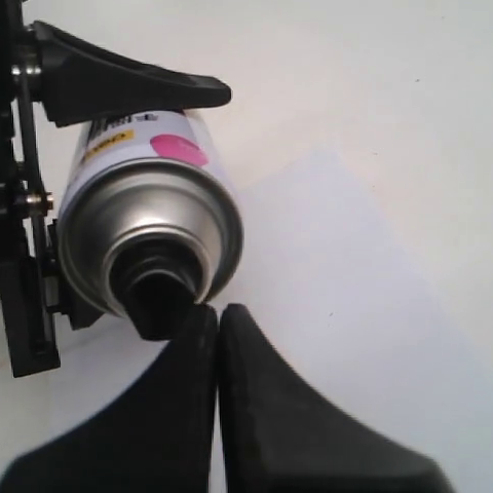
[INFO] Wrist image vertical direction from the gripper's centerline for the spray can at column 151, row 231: up
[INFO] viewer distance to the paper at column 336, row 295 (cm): 27.2
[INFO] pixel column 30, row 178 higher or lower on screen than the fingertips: higher
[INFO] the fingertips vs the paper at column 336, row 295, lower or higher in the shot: lower
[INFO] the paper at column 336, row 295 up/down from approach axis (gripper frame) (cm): down 5.6
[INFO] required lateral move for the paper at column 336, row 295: right
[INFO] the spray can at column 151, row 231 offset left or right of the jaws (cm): left 1.8
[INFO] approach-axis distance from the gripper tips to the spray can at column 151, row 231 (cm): 3.5
